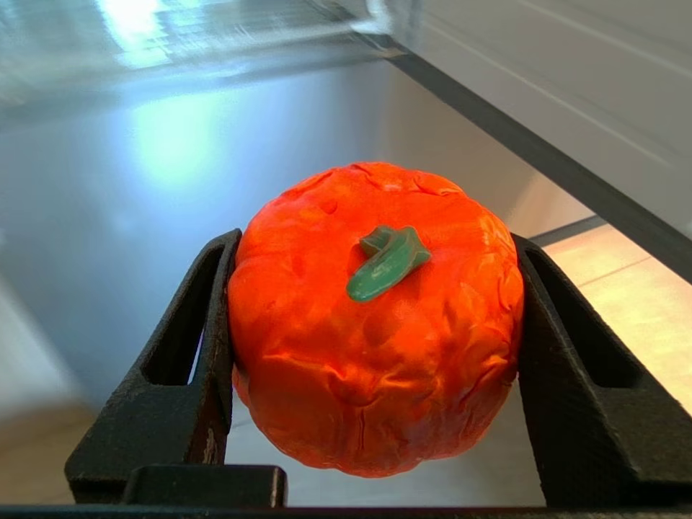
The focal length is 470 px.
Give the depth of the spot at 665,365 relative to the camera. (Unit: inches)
48.1 inches.
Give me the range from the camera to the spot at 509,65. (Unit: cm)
40.3 centimeters.
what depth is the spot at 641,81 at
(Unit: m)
0.310 meters.
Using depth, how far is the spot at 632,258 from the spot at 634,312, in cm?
23.6 centimeters.
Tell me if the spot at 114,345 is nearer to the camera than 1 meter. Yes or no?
Yes.
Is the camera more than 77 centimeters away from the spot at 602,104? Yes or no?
No.
